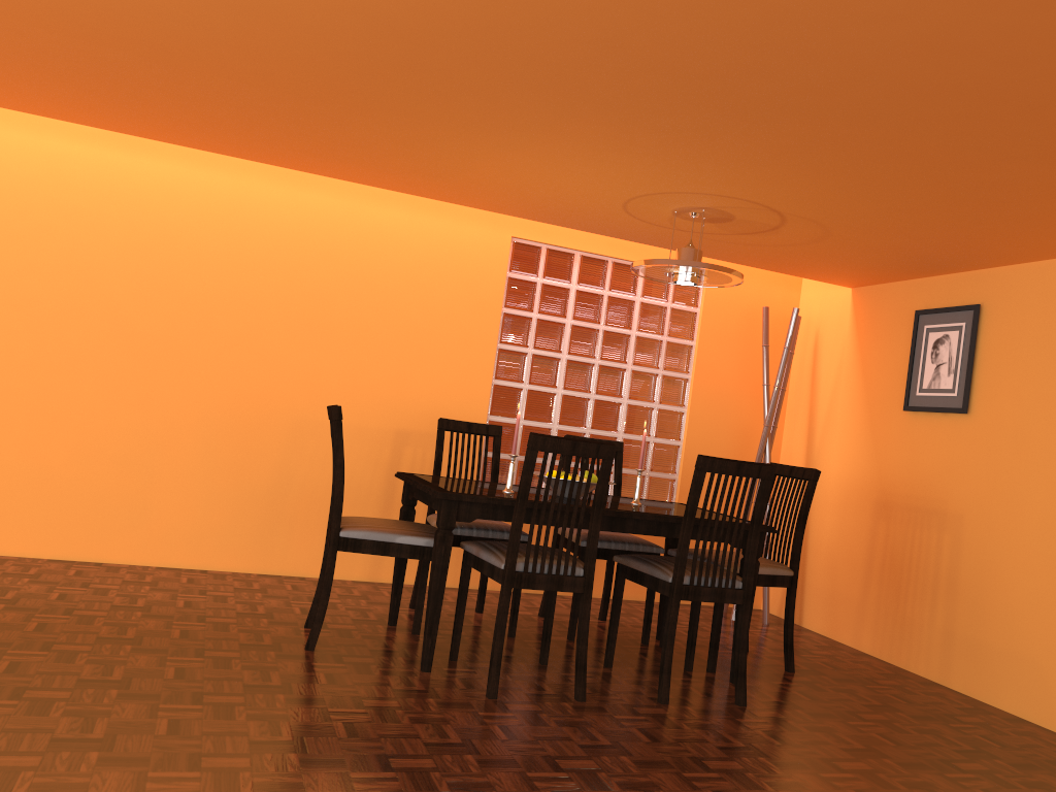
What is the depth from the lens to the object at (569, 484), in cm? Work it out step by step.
Edges: (539, 482), (596, 485)
True size parallel to the image plane ≈ 21.1 cm
Size in pixels = √((596 − 539)² + (485 − 482)²) = 57 px
Focal length ≈ 910 px
Distance = focal length × true size / size in pixels = 910 × 21.1 / 57 = 336.9 cm
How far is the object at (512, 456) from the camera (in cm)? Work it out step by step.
Edges: (519, 403), (505, 492)
True size parallel to the image plane ≈ 32.0 cm
Size in pixels = √((519 − 505)² + (492 − 403)²) = 90 px
Distance = focal length × true size / size in pixels = 910 × 32.0 / 90 = 323.6 cm
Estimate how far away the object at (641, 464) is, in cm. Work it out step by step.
Edges: (647, 423), (635, 507)
True size parallel to the image plane ≈ 32.6 cm
Size in pixels = √((647 − 635)² + (507 − 423)²) = 85 px
Distance = focal length × true size / size in pixels = 910 × 32.6 / 85 = 349.0 cm
